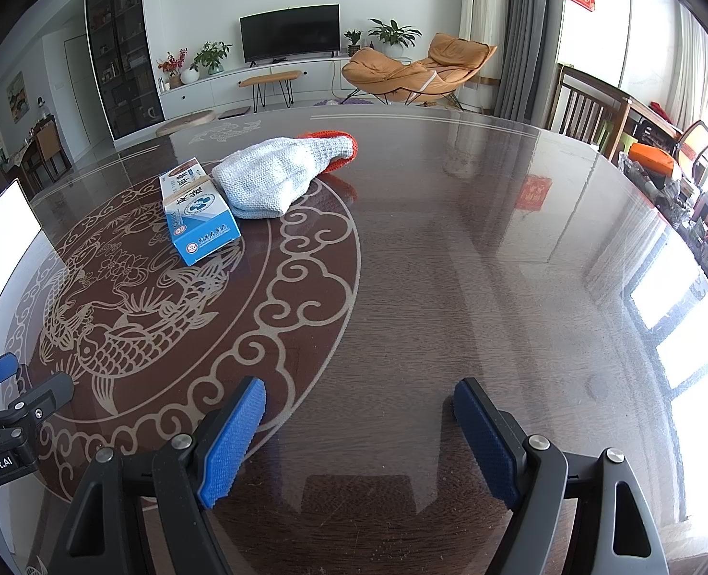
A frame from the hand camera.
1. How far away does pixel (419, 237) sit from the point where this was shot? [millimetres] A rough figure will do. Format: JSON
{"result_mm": 187}
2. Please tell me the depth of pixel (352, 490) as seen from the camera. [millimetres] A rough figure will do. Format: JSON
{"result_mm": 93}
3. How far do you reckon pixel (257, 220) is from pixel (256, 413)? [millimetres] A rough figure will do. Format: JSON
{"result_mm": 141}
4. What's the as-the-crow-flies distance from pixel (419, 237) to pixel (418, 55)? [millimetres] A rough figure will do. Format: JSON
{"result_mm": 2827}
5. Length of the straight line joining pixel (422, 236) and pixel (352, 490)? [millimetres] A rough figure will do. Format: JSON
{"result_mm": 152}
